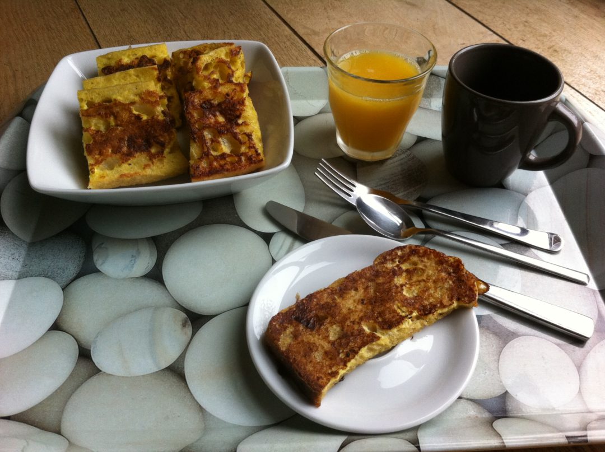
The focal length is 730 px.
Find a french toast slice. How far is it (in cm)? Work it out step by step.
Position in the image: (367, 314)
Endpoints: (278, 359), (462, 265)
Size in the image = √((462 - 278)² + (359 - 265)²) = 207 px
Actual size ≈ 12.6 cm
Distance from the camera = focal length × actual size / size in the image = 730 × 12.6 / 207 = 44.4 cm
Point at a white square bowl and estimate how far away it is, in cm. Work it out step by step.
Position in the image: (69, 151)
Endpoints: (27, 148), (290, 120)
Size in the image = √((290 - 27)² + (148 - 120)²) = 264 px
Actual size ≈ 19.1 cm
Distance from the camera = focal length × actual size / size in the image = 730 × 19.1 / 264 = 52.8 cm
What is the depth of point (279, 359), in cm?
42.8
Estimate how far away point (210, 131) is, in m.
0.52
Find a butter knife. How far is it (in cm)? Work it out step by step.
Position in the image: (493, 295)
Endpoints: (265, 205), (592, 331)
Size in the image = √((592 - 265)² + (331 - 205)²) = 350 px
Actual size ≈ 22.3 cm
Distance from the camera = focal length × actual size / size in the image = 730 × 22.3 / 350 = 46.5 cm
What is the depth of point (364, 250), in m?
0.48
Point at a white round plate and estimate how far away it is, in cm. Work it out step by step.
Position in the image: (380, 377)
Endpoints: (263, 279), (449, 404)
Size in the image = √((449 - 263)² + (404 - 279)²) = 224 px
Actual size ≈ 13.4 cm
Distance from the camera = focal length × actual size / size in the image = 730 × 13.4 / 224 = 43.7 cm
